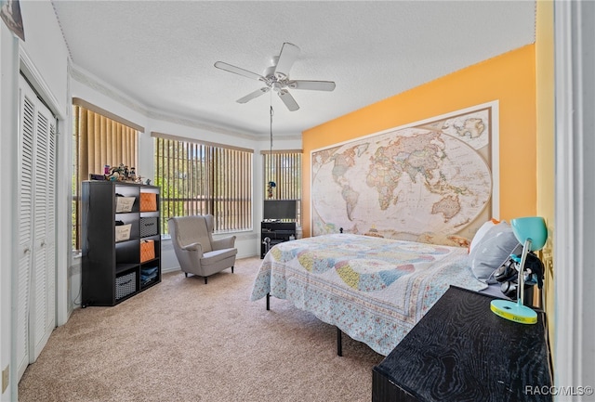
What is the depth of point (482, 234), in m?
2.079
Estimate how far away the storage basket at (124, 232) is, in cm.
314.7
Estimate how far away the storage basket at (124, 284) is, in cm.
313.8
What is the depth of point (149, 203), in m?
3.602
